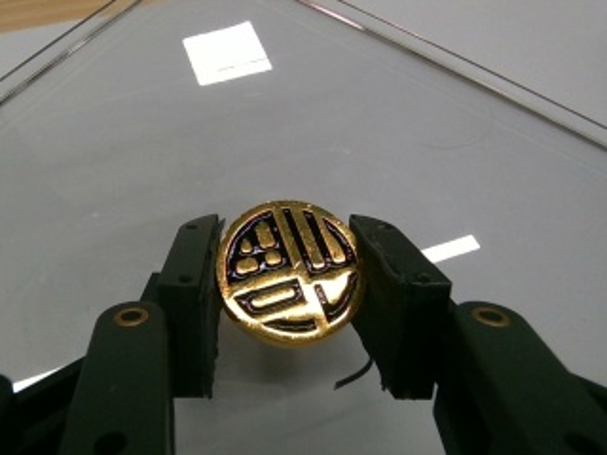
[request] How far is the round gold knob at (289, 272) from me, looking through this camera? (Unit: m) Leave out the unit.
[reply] 0.088
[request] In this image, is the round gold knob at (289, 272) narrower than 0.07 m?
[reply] yes
